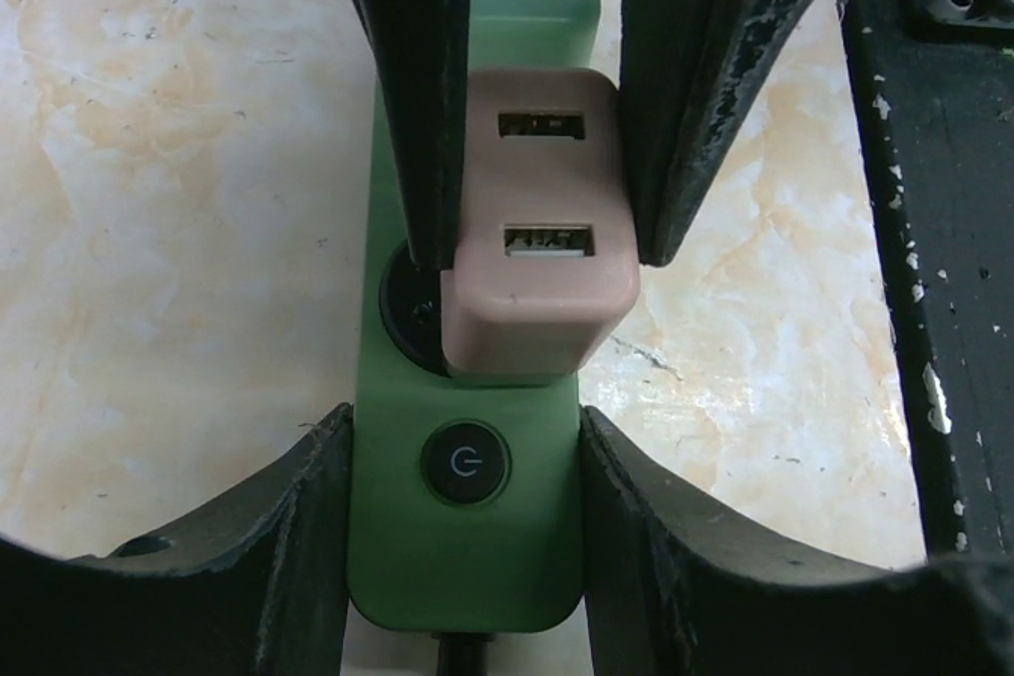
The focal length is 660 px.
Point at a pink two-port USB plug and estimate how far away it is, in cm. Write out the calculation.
Location: (541, 262)
Edge pixels: (460, 223), (632, 223)
Size in pixels = 632 - 460 = 172 px
Real size ~ 2.3 cm
Distance = focal length * real size / size in pixels = 660 * 2.3 / 172 = 8.8 cm
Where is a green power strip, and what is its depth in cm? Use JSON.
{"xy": [464, 558], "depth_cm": 12.0}
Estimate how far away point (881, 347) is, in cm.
17.4
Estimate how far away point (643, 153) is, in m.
0.083
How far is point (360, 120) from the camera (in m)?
0.193
